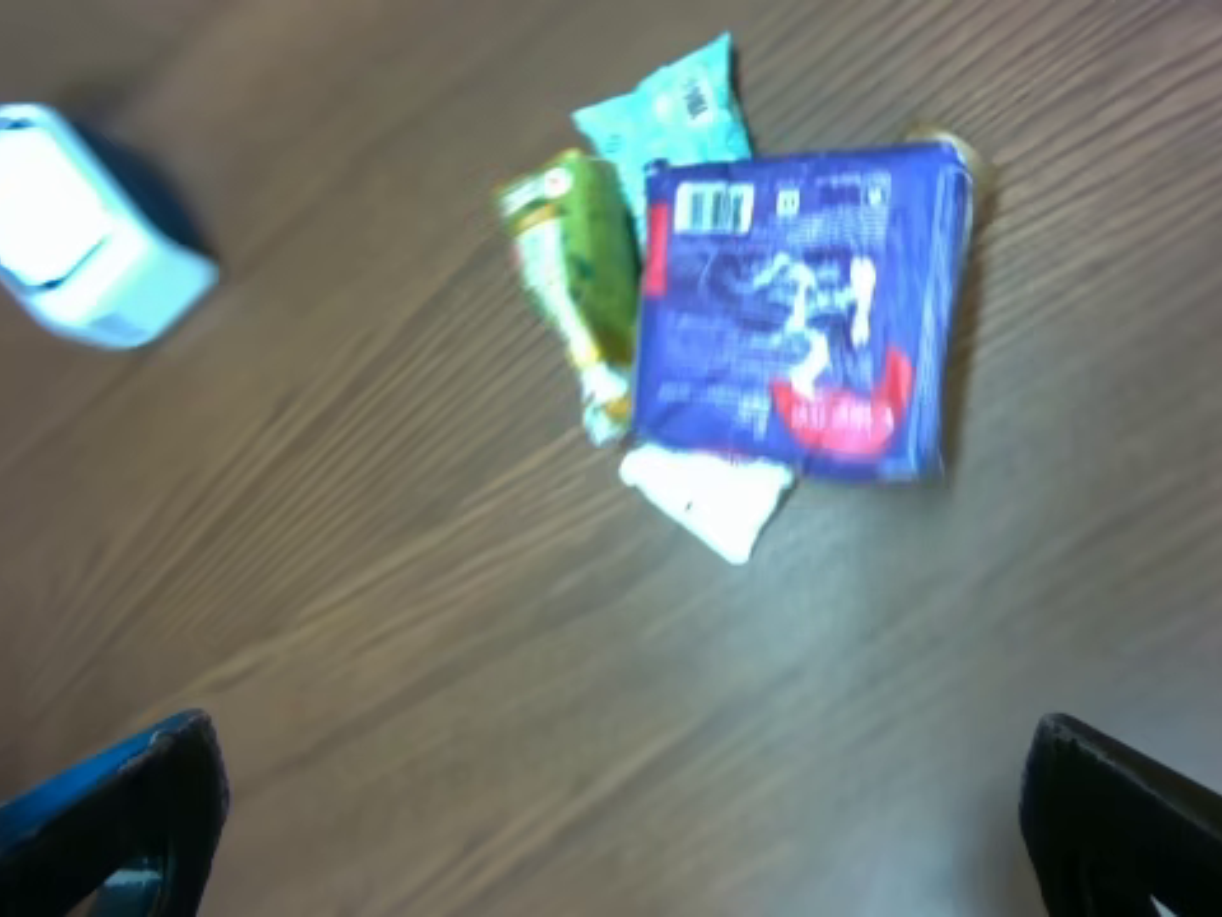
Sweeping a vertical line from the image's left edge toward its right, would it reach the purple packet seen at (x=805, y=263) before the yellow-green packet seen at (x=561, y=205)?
no
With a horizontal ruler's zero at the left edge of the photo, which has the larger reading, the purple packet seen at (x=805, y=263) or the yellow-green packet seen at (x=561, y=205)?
the purple packet
